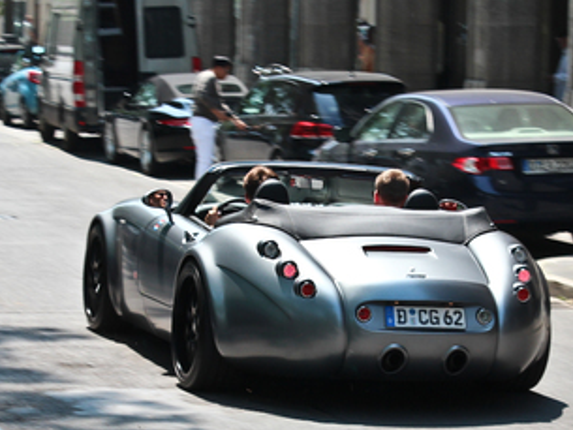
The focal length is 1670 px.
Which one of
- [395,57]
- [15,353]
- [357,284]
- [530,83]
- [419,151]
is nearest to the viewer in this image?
[357,284]

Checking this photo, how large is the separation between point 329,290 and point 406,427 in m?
0.77

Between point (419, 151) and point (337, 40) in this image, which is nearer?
point (419, 151)

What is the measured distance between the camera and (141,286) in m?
9.94

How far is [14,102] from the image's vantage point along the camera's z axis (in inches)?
1419

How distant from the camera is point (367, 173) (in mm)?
9735

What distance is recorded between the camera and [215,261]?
28.1ft

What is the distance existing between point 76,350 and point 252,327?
2303mm

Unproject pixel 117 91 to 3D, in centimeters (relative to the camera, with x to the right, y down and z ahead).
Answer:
(-284, -208, 2831)

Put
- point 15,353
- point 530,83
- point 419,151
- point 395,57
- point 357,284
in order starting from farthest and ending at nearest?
point 395,57 > point 530,83 > point 419,151 > point 15,353 > point 357,284

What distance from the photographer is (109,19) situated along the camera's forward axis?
93.1 feet

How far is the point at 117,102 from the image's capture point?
28354 millimetres

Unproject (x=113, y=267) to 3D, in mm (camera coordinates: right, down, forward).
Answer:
(-1085, 331, 10522)

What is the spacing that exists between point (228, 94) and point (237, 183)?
13.9 meters

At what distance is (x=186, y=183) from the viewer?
77.4 ft

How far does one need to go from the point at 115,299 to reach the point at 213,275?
220 cm

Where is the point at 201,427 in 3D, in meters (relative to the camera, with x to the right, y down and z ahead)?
(-0.40, 1.01, 7.96)

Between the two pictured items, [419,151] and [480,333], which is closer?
[480,333]

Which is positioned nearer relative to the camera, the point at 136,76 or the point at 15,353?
the point at 15,353

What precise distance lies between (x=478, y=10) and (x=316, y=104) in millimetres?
6946

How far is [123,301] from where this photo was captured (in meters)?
10.4

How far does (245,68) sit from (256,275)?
30.6 m

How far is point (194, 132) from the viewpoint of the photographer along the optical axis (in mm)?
21197
